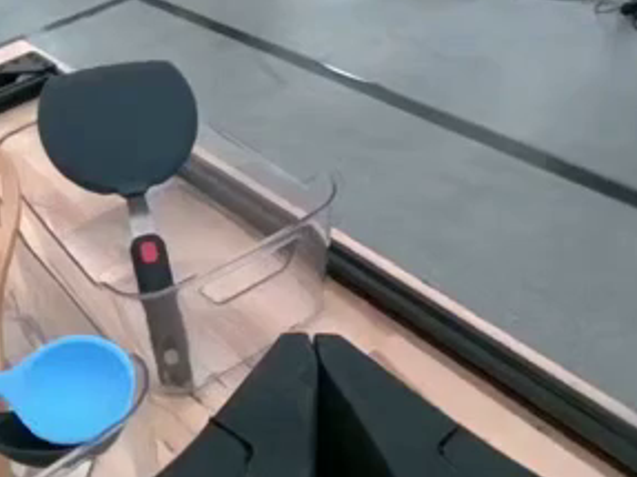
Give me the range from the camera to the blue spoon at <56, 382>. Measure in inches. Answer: 14.6 inches
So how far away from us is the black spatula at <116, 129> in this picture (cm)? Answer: 57.4 centimeters
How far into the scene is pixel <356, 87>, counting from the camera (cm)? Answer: 259.2 centimeters
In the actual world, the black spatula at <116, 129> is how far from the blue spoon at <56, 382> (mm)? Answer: 264 millimeters
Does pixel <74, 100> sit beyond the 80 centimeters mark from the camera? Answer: No
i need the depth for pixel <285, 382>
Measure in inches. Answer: 3.3 inches
